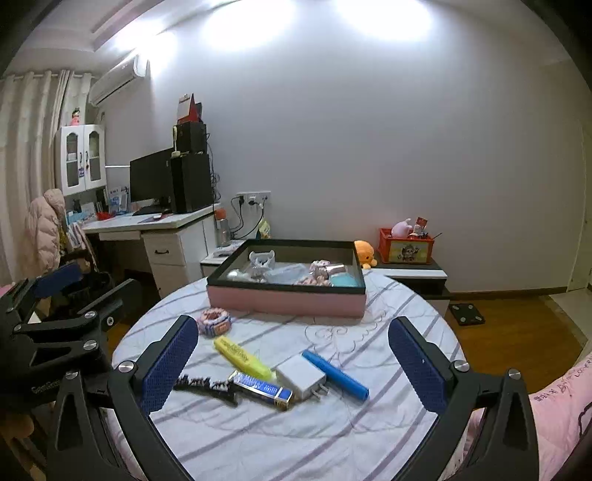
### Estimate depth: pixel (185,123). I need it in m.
1.119 m.

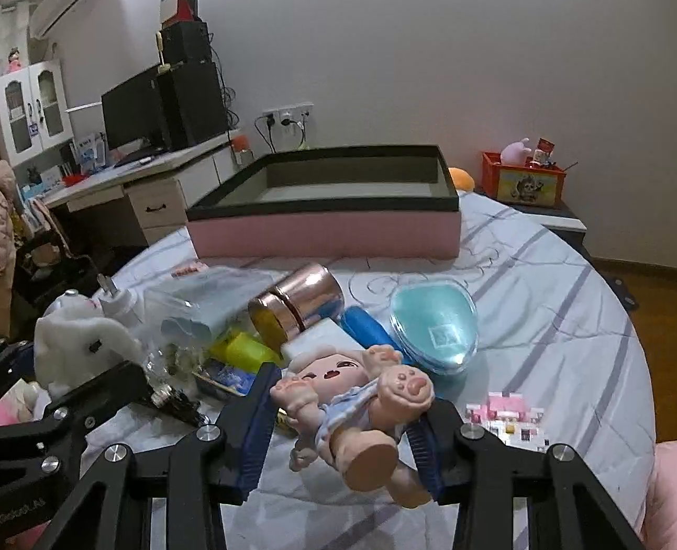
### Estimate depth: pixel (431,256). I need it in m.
0.283 m.

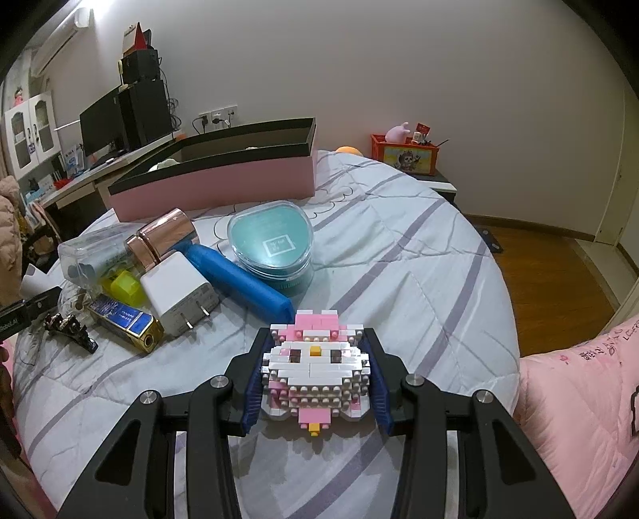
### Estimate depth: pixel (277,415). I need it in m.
0.081 m.

